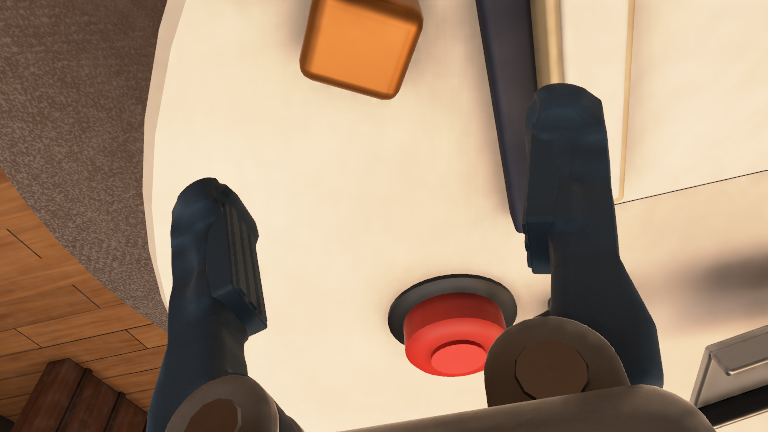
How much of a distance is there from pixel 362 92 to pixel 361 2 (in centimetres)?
4.3

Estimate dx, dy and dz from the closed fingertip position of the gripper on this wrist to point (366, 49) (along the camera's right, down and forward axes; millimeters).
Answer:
(-7, -64, 97)

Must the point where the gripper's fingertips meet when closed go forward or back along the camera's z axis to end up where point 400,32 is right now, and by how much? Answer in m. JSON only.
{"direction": "forward", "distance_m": 0.092}

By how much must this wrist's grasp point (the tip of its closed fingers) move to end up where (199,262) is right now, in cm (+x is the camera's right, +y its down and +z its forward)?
(-3.9, 2.3, -1.9)

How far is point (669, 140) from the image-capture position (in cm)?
25.5

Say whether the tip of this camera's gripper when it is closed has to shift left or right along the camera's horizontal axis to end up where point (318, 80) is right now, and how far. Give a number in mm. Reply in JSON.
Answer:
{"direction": "left", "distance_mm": 31}

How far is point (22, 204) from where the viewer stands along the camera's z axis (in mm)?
1277

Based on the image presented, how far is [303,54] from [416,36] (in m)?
0.054

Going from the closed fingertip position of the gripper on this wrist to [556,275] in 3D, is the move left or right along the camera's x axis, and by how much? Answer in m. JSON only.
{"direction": "right", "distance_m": 0.029}

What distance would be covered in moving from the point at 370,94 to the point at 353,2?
0.044 meters

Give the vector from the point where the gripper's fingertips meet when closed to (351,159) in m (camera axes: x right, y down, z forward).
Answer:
(-0.019, -0.022, 0.172)

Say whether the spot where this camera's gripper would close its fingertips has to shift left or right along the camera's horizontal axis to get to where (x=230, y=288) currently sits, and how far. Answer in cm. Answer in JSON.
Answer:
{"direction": "left", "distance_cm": 2.9}

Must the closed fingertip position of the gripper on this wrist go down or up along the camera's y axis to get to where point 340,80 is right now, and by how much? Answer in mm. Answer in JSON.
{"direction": "up", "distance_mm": 53}

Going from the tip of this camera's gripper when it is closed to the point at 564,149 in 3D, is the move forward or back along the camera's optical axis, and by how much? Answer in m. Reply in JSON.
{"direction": "back", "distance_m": 0.028}

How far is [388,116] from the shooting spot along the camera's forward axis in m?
0.274

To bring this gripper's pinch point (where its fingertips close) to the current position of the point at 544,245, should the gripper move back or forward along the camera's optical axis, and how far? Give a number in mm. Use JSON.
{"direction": "back", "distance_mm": 35}

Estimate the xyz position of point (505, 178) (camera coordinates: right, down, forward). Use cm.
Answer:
(7.5, -2.3, 29.3)

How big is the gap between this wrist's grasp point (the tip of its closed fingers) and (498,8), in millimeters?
131

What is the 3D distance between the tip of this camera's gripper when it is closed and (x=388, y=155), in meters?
0.172

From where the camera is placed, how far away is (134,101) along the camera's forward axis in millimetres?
1073
